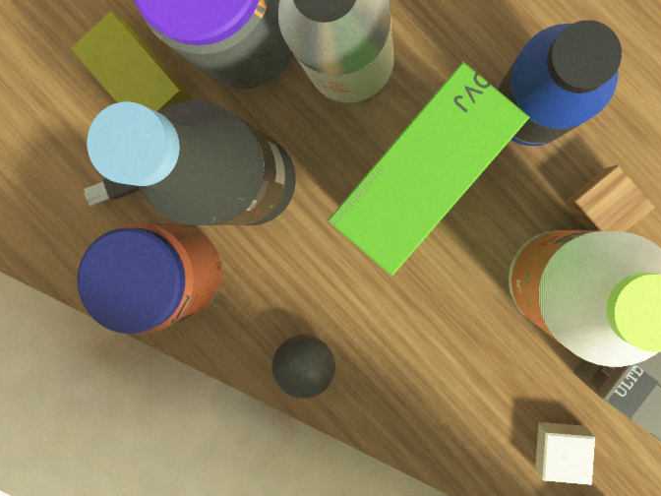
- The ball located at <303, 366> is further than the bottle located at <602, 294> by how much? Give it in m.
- About 0.150m
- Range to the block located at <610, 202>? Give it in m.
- About 0.470m
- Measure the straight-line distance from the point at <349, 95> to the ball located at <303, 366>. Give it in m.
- About 0.164m
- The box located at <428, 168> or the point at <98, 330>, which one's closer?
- The box located at <428, 168>
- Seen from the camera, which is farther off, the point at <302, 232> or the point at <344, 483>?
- The point at <302, 232>
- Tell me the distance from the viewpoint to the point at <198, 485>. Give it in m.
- About 0.360m
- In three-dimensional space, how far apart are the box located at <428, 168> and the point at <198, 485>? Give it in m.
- About 0.174m
